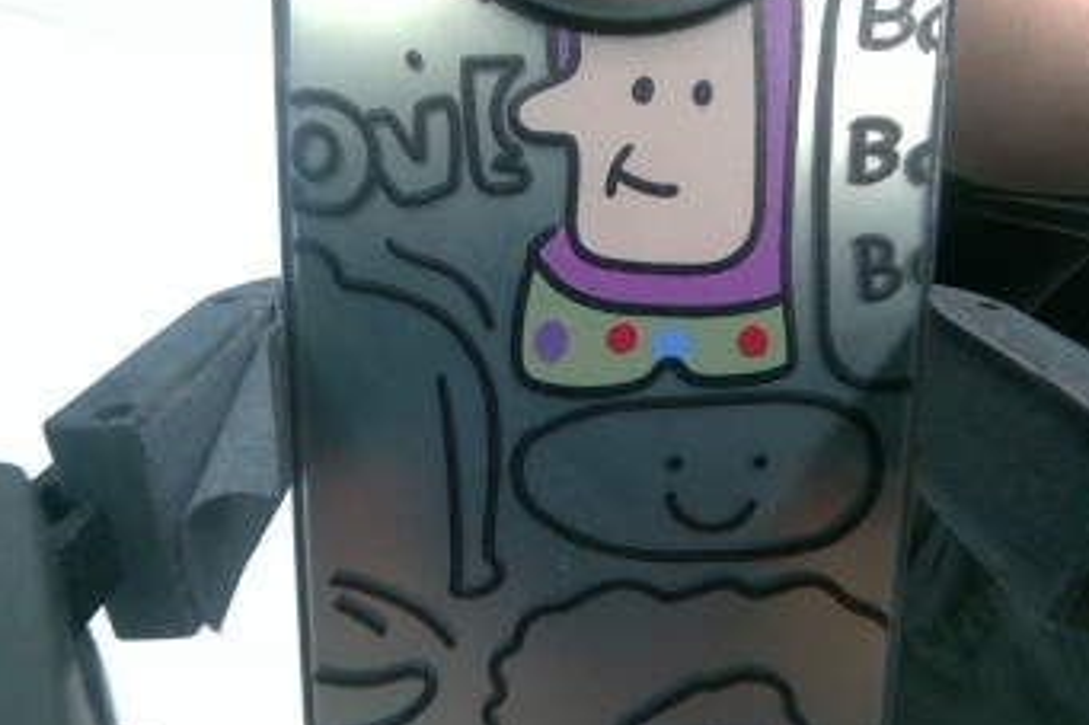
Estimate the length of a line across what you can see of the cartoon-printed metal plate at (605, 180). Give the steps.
True size ≈ 6.8 cm
Edges: (292, 360), (911, 360)
Apparent size = 911 − 292 = 619 px
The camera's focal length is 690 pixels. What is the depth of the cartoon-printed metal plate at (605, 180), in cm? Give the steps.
Depth = focal length × true size ÷ apparent size = 690 × 6.8 ÷ 619 = 7.6 cm
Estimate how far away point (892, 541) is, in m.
0.08
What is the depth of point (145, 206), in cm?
21.3
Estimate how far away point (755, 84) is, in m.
0.07
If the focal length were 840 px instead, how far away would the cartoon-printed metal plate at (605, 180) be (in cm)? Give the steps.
Depth = focal length × true size ÷ apparent size = 840 × 6.8 ÷ 619 = 9.2 cm
